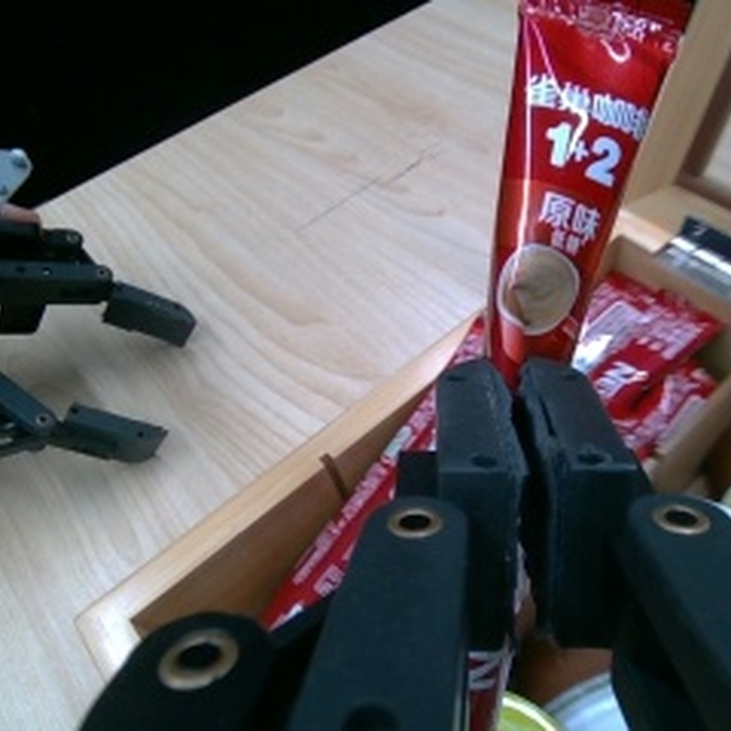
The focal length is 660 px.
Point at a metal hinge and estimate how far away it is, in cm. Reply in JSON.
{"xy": [717, 260], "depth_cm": 23.5}
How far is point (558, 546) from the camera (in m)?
0.07
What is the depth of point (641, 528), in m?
0.07
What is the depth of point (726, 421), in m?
0.22
